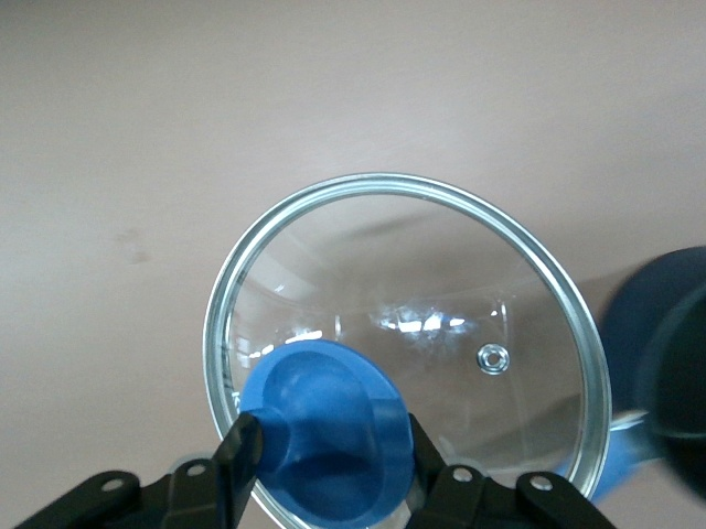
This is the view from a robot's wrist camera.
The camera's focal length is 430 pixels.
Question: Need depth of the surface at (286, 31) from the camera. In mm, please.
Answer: Around 320 mm

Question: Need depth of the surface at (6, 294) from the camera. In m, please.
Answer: Around 0.379 m

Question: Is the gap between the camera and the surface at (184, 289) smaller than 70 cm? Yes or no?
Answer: Yes

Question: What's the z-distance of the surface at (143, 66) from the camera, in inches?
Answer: Around 13.2 in

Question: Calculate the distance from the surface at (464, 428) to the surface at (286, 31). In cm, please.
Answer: Around 33.9 cm

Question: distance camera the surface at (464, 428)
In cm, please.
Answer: Around 34.3 cm

